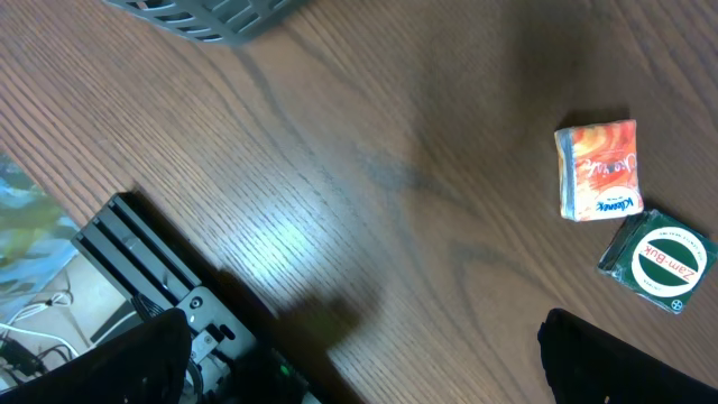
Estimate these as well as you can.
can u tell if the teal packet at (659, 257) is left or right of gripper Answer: Right.
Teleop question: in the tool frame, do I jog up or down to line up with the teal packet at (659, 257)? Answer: Down.
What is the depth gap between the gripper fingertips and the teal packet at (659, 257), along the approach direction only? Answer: 16.5 centimeters.
